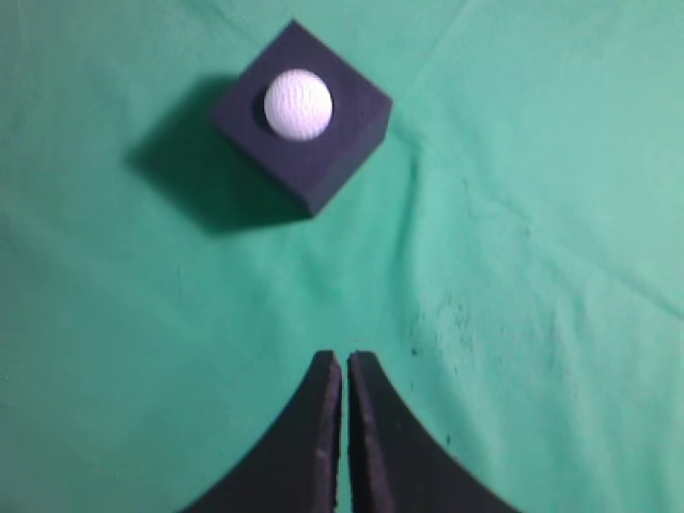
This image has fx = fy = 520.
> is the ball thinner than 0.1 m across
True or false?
True
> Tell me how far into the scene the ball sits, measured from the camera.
0.302 m
